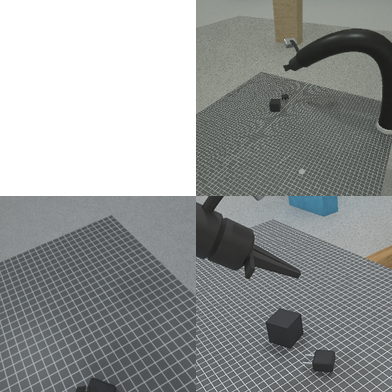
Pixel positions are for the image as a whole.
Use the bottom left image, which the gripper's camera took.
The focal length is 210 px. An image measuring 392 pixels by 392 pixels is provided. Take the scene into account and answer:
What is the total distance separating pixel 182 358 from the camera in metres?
0.309

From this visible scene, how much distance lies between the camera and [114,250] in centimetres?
43.8

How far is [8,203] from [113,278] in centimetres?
182.4

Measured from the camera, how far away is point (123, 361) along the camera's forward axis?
31.1cm

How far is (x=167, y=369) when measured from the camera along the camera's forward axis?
303 mm

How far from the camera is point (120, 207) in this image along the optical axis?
5.526ft

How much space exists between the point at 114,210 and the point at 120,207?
55 millimetres

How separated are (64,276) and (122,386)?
22.1cm

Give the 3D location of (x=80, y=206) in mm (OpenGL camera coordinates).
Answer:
(-146, 715, -1732)

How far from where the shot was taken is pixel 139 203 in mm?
1700

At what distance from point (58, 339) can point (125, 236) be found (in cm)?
26.3

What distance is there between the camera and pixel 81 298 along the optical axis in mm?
377

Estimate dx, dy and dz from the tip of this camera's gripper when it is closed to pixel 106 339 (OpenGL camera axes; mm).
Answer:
(20, -15, -208)

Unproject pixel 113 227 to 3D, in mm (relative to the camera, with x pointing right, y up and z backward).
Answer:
(36, 149, -479)

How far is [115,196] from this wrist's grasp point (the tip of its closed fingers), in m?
1.879

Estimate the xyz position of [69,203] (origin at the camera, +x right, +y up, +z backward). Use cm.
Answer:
(-23.6, 76.5, -177.2)

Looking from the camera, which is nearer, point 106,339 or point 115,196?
point 106,339

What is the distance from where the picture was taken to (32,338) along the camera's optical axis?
0.339m

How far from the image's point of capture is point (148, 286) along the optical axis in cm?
38.4

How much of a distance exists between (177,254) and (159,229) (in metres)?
0.260

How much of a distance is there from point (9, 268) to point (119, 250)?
23.0cm
